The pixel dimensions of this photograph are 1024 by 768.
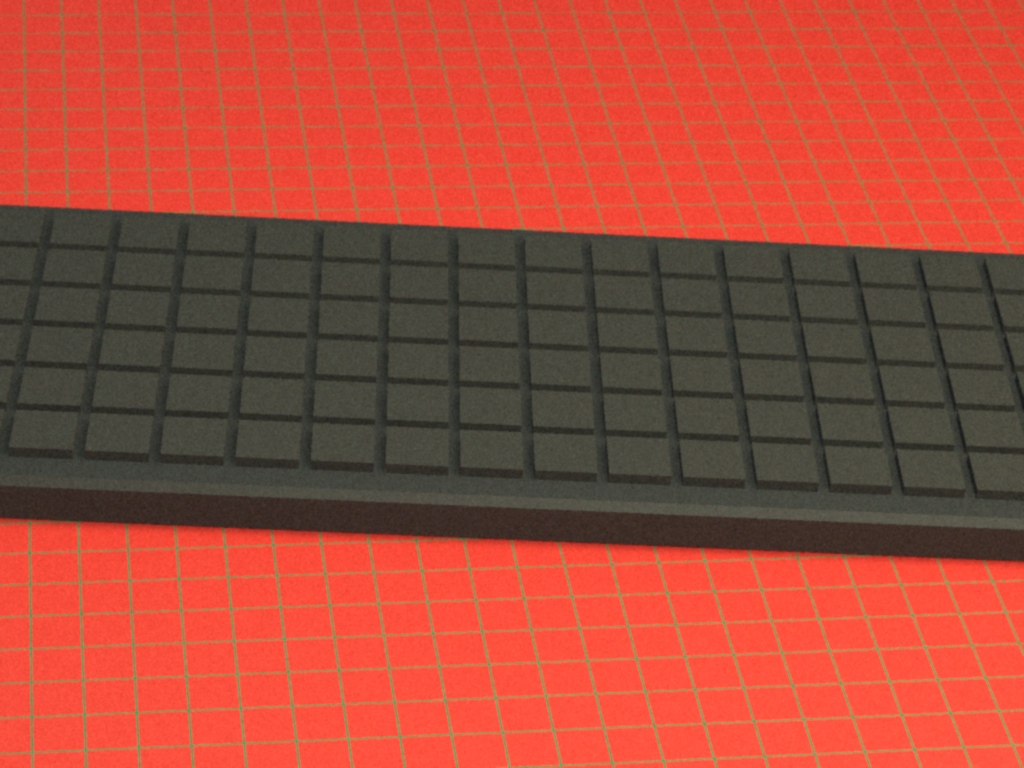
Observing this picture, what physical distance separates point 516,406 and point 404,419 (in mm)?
30

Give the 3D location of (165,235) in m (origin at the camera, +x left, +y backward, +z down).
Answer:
(0.097, -0.820, -0.042)

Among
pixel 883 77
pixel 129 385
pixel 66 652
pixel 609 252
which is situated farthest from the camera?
pixel 883 77

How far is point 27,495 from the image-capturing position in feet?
2.404

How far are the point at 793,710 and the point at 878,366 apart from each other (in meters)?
0.128

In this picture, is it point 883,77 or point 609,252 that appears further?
point 883,77

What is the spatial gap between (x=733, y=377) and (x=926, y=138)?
175mm

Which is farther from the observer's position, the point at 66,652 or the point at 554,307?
the point at 554,307

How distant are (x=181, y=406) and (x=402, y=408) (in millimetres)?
57

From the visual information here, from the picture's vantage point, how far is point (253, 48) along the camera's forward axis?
945 mm

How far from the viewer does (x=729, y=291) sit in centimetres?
81.8

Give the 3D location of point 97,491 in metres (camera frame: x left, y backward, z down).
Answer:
(0.104, -0.733, 0.027)

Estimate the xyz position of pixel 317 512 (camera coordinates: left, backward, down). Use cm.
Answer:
(4.9, -73.8, 3.2)

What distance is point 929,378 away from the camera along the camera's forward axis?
78.9cm

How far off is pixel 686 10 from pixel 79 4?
0.666 ft

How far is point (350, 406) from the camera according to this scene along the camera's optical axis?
2.494 ft

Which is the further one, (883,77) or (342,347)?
(883,77)

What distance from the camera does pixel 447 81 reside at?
937 mm

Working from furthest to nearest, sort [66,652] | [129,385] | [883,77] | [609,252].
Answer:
[883,77] > [609,252] > [129,385] > [66,652]

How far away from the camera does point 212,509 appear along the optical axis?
73.7cm

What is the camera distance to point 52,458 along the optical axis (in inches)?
29.06

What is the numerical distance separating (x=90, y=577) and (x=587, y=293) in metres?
0.173

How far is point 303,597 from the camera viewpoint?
28.44 inches
